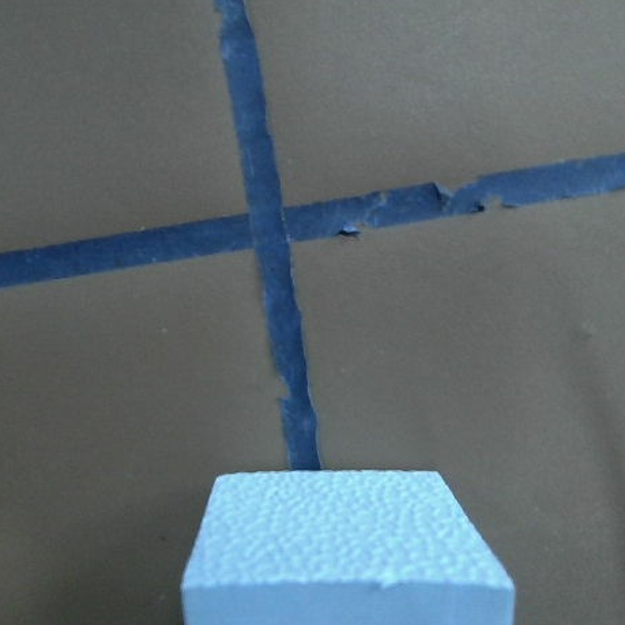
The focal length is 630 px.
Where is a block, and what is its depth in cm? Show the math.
Position in the image: (296, 546)
Endpoints: (194, 548), (488, 548)
Apparent size = 488 - 194 = 294 px
Actual size: about 5.8 cm
Depth = focal length * actual size / apparent size = 630 * 5.8 / 294 = 12.4 cm
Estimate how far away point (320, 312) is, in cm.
17.4
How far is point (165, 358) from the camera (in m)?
0.18
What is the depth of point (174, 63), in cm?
17.7
